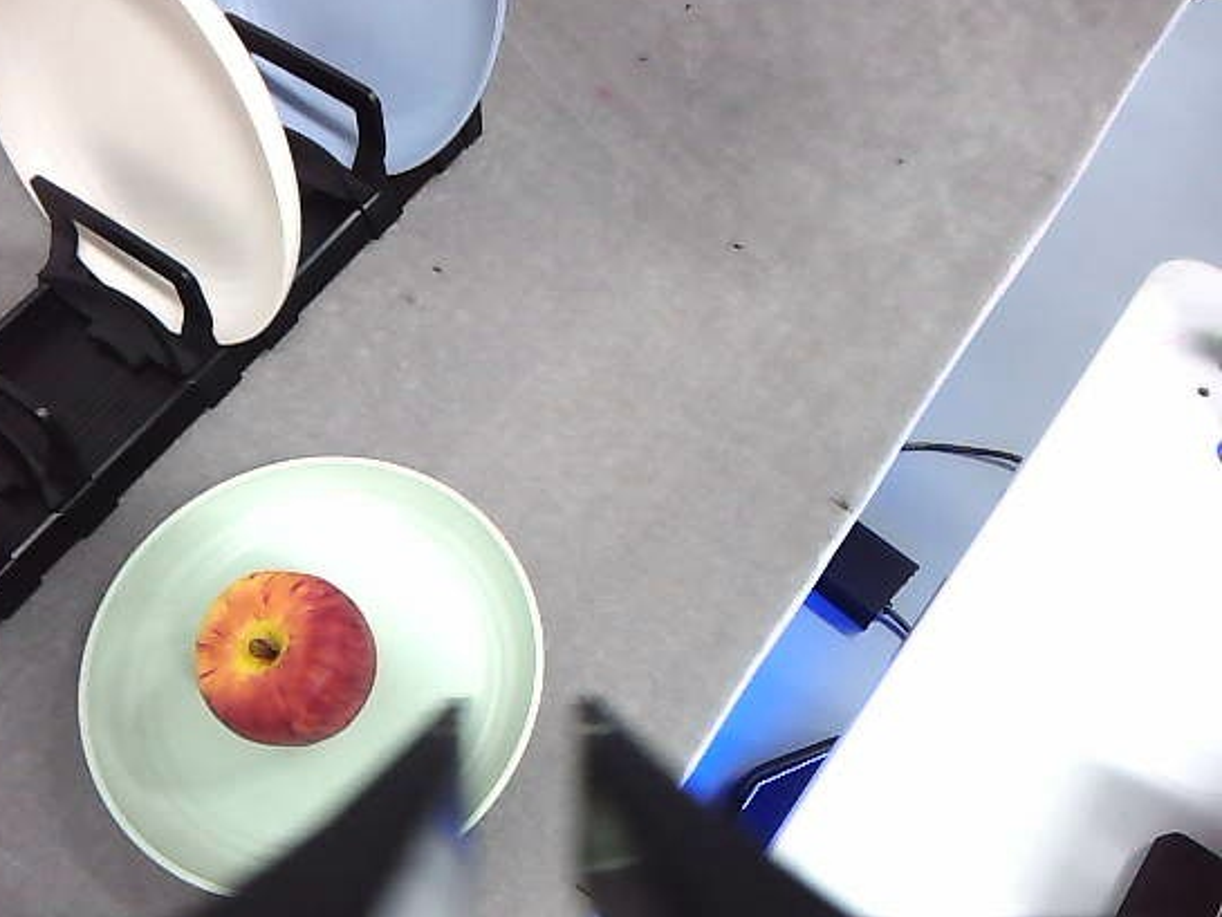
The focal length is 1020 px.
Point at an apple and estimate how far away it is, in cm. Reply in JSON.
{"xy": [285, 655], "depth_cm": 39.9}
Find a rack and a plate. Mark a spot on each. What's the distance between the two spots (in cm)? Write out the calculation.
Rack: at (14, 436), depth ≈ 48.9 cm
Plate: at (440, 595), depth ≈ 46.9 cm
Offset across the image ≈ 21.8 cm
Depth offset = 48.9 - 46.9 = 2.0 cm
Straight-line distance = sqrt(offset across the image^2 + depth offset^2) = sqrt(21.8^2 + 2.0^2) = 21.9 cm
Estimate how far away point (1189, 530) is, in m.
0.48
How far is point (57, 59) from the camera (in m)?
0.48
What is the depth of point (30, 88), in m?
0.50
